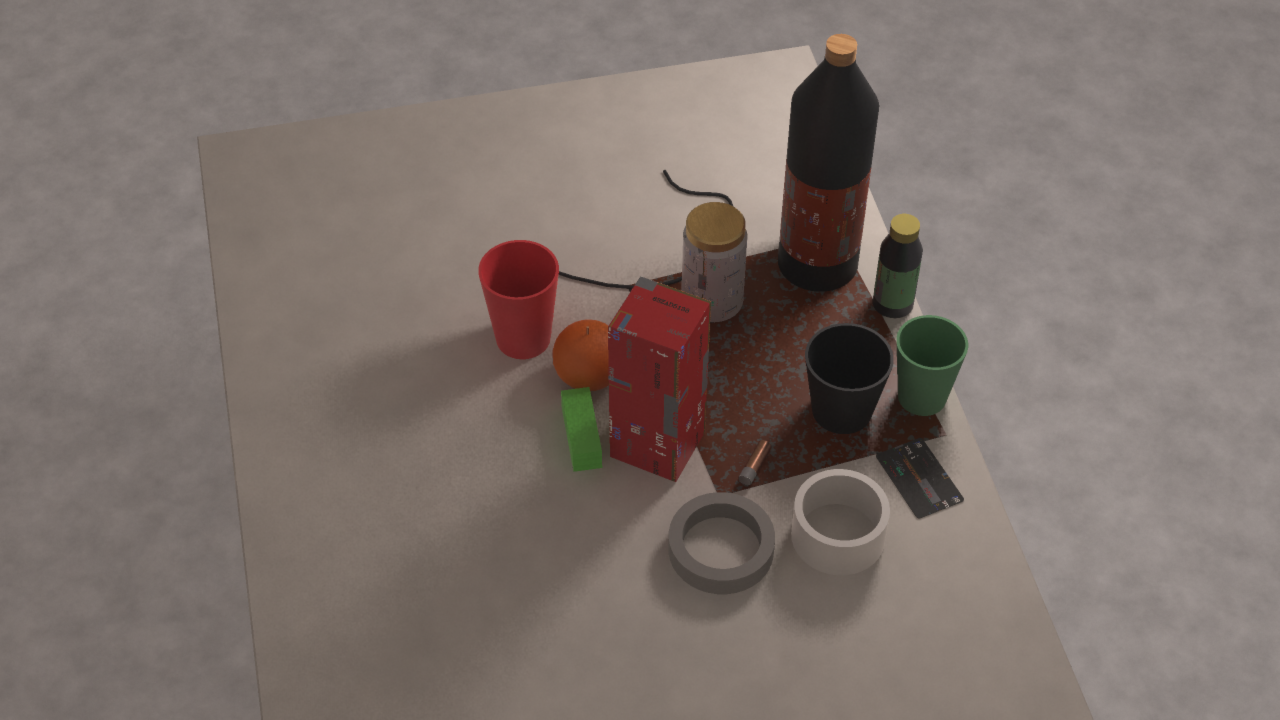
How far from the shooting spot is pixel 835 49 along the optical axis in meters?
1.846

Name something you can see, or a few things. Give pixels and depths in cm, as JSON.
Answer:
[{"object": "cup", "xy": [928, 362], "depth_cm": 196.6}]

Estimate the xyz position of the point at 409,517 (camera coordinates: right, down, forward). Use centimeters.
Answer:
(-22.6, 15.4, 187.3)

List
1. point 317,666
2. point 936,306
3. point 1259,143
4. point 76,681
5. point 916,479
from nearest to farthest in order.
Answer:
point 317,666
point 916,479
point 76,681
point 936,306
point 1259,143

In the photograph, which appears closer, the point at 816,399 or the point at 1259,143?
the point at 816,399

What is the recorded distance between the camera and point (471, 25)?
3428 mm

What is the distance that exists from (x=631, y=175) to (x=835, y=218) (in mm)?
298

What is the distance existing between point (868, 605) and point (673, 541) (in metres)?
0.194

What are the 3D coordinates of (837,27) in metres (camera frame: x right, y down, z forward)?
(0.354, -0.596, 3.427)

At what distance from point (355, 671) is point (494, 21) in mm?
1896

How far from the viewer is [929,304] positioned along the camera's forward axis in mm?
3005

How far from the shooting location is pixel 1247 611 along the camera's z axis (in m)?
2.646

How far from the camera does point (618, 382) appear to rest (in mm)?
1821

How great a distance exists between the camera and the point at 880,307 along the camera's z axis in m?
2.035

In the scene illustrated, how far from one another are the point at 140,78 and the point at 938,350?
1880 millimetres

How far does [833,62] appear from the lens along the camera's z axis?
1853mm

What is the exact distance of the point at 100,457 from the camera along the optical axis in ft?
9.219

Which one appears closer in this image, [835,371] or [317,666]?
[317,666]
